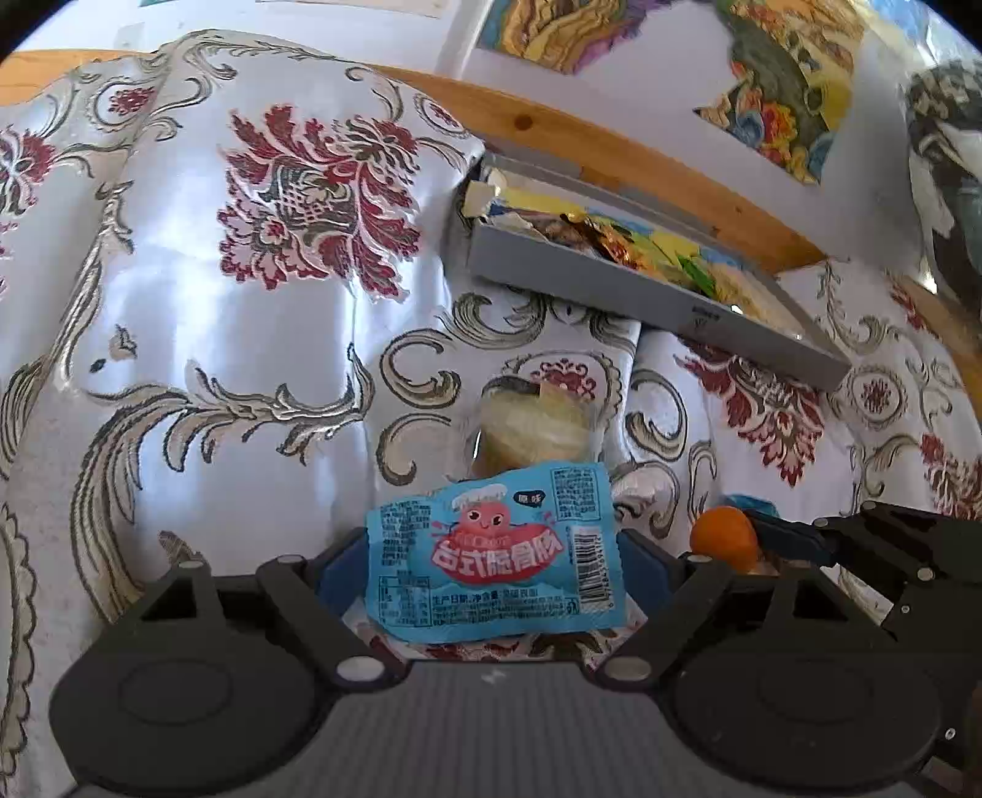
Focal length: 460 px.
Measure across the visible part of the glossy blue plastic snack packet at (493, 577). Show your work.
Real span ≈ 5.4 cm
Edges: (485, 479), (498, 636)
Span in pixels = √((498 - 485)² + (636 - 479)²) = 158 px
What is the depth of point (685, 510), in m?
0.231
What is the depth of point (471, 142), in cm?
36.2
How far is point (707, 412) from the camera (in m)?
0.270
